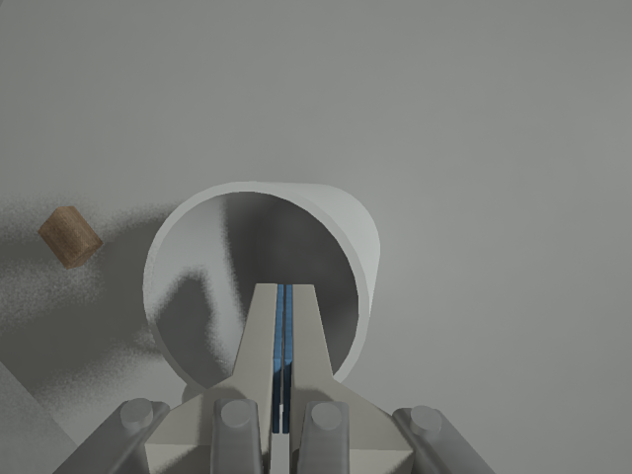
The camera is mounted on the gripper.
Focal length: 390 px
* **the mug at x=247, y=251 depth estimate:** 8.5 inches.
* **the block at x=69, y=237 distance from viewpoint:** 9.4 inches.
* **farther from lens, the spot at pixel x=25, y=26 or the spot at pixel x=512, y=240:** The spot at pixel x=25, y=26.
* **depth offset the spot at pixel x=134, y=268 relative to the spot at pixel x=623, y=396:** 1.7 inches.
